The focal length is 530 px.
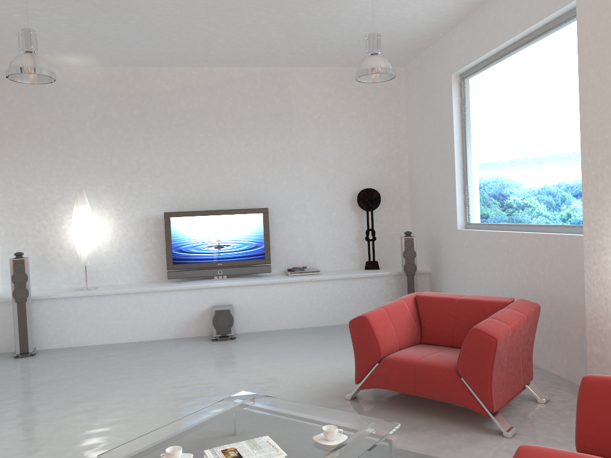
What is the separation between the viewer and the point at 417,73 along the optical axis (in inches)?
281

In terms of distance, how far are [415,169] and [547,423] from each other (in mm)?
4408

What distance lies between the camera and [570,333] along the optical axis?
169 inches

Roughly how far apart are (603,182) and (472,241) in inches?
91.8

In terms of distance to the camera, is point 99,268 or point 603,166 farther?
point 99,268

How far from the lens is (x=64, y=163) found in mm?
6847

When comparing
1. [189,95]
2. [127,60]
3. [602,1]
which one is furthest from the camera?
[189,95]

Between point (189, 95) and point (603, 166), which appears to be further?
point (189, 95)

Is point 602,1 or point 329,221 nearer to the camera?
point 602,1

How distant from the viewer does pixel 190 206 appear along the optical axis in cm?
713

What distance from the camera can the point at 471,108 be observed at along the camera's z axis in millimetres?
5975

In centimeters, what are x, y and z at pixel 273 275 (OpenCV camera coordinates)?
(-43, 63, 714)

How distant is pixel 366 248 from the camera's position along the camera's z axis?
298 inches

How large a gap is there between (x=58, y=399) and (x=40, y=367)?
1233 millimetres

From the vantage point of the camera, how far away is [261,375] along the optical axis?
16.0 feet

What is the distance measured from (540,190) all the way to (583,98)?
4.05ft

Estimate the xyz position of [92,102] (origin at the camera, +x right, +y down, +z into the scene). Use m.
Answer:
(-2.78, -1.65, 6.89)

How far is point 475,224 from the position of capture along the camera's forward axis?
19.6ft

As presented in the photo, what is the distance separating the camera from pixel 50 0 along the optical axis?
15.7ft

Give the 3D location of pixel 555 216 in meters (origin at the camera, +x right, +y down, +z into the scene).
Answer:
(2.18, -0.11, 4.61)

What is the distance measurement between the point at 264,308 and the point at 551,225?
355cm

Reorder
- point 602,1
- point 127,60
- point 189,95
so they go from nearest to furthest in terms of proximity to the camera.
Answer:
point 602,1
point 127,60
point 189,95

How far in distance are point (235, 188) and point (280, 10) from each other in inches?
104
